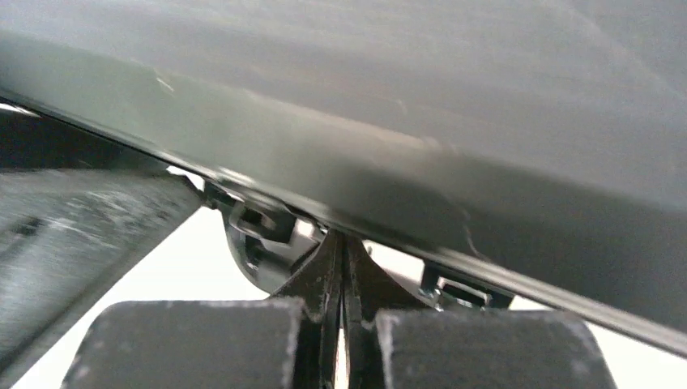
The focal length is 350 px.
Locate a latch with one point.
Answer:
(458, 292)

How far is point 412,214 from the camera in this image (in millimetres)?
93

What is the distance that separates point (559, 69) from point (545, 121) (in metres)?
0.013

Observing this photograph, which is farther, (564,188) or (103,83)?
(103,83)

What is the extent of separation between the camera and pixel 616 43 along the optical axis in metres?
0.079

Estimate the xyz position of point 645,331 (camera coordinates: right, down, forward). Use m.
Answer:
(0.069, 0.032, 0.080)

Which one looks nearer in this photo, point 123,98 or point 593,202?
point 593,202

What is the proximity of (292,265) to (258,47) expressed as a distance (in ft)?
0.371

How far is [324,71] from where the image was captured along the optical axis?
0.325ft

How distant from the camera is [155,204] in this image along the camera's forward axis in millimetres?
101

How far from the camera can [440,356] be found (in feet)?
0.100

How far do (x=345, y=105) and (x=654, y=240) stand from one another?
7.9 centimetres

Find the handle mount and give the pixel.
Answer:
(259, 243)

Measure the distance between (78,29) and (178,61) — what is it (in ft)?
0.139

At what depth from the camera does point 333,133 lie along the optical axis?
0.322 ft

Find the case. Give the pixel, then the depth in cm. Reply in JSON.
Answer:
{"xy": [405, 105], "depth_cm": 9.2}

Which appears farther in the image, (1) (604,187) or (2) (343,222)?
(2) (343,222)

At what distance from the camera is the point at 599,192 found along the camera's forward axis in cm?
7.9

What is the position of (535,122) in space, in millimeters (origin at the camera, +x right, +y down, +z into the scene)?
(45, -17, 83)

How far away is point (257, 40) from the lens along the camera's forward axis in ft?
0.343
